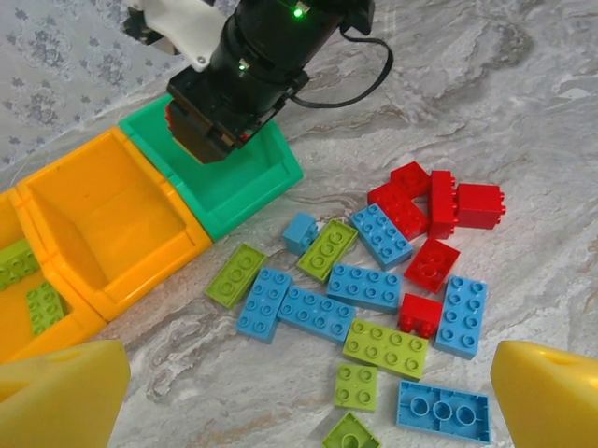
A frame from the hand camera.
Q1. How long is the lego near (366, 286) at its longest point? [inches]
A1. 2.5 in

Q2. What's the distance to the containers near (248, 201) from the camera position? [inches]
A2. 14.9 in

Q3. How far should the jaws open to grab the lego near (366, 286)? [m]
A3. 0.035 m

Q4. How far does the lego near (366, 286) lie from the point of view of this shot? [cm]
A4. 33.0 cm

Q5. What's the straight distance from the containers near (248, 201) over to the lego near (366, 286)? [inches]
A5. 5.8 in

